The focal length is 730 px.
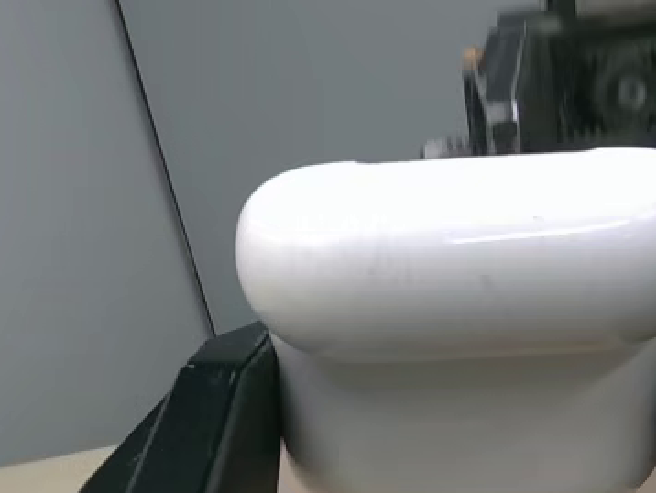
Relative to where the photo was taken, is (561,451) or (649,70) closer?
(561,451)

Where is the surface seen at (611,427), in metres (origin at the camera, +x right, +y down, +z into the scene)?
(0.034, 0.022, 0.083)

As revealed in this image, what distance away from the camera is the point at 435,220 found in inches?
2.91

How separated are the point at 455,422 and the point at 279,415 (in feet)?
0.074

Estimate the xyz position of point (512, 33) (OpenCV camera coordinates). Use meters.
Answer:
(0.040, -0.046, 0.156)

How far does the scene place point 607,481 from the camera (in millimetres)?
85

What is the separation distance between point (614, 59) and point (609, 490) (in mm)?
114

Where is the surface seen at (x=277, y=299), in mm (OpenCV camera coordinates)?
(-5, 6, 76)

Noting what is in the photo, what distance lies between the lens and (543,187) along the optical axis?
73mm

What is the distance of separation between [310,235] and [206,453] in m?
0.024

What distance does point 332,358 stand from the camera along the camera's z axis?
0.264 feet

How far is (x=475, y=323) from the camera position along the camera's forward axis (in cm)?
7.3

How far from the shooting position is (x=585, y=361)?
8.0 cm

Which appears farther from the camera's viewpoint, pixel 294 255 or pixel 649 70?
pixel 649 70

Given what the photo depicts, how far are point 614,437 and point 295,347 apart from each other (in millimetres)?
40

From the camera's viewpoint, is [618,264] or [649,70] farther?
[649,70]

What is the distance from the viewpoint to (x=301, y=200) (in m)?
0.079

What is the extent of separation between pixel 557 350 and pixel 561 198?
1.7cm

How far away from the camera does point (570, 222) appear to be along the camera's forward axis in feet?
0.231

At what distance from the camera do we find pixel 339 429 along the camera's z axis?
0.088 meters

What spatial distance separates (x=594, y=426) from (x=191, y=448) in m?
0.047
